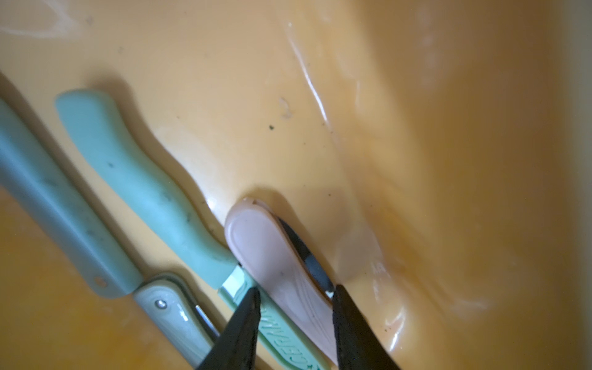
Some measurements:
Pixel (x=263, y=133) is at a depth of 8.2 cm.
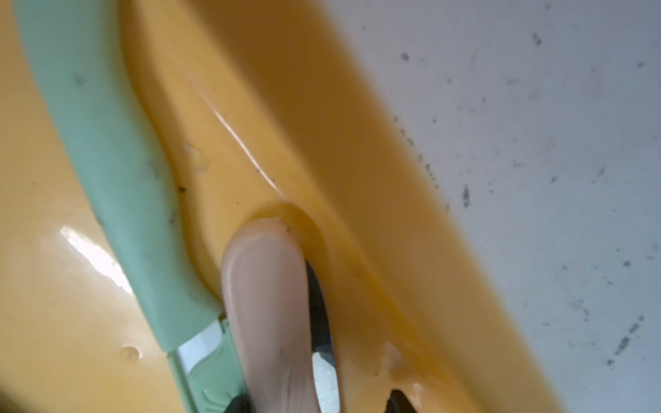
Pixel (x=21, y=54) is at a depth of 6.8 cm.
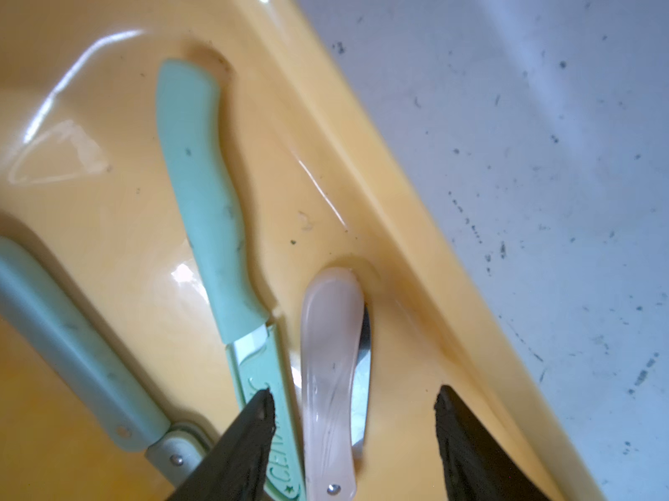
Pixel (x=432, y=177) is at a depth of 9.7 cm.
